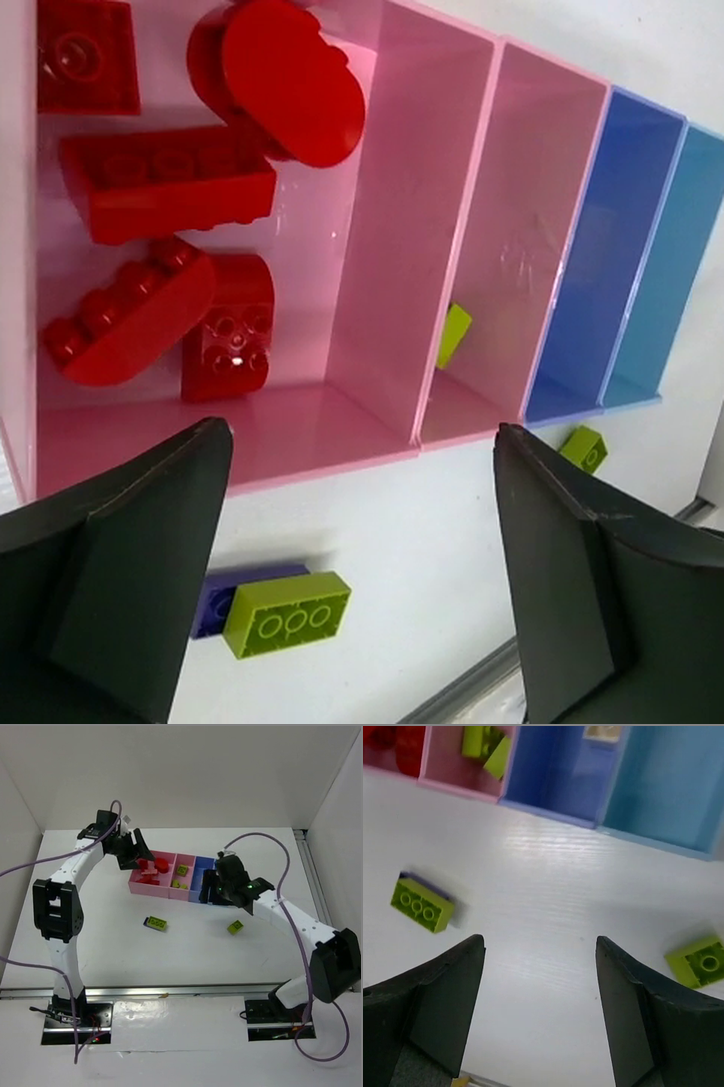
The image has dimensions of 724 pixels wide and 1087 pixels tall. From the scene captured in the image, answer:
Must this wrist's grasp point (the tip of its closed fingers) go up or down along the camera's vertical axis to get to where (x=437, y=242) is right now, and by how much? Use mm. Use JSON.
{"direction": "up", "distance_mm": 66}

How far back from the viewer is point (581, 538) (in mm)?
79

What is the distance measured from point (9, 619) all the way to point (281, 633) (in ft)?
0.907

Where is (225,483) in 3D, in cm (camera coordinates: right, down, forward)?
(-3.4, 3.0, 14.6)

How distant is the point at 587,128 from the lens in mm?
262

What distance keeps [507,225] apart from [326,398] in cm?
12.6

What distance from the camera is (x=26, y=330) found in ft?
0.497

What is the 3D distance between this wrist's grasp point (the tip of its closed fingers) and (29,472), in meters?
0.092

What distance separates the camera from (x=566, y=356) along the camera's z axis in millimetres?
361

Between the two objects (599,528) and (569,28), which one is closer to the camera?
(599,528)

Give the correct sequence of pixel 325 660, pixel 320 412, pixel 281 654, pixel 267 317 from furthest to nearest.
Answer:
pixel 325 660 → pixel 281 654 → pixel 320 412 → pixel 267 317

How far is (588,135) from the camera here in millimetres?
261

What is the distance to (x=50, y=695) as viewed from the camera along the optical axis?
0.076 metres

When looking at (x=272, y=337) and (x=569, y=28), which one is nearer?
(x=272, y=337)

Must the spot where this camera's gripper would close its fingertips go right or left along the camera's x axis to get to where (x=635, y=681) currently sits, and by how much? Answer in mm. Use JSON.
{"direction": "right", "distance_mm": 33}

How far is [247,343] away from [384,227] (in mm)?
79

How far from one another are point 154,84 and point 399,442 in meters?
0.167

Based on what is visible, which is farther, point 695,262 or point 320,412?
point 695,262

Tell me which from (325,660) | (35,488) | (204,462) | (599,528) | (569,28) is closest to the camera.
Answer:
(599,528)

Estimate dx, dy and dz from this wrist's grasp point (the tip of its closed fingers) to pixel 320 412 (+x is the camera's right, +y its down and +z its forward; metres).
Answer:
(-0.017, 0.005, 0.123)

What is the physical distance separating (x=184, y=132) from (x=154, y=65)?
23 millimetres

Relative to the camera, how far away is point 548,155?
0.278 m

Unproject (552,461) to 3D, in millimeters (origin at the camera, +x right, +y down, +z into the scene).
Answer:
(36, 19, 111)

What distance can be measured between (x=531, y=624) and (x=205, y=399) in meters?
0.180

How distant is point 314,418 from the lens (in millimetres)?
265

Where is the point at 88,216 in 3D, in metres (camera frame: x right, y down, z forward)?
(-0.087, -0.046, 0.189)

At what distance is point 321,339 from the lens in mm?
296
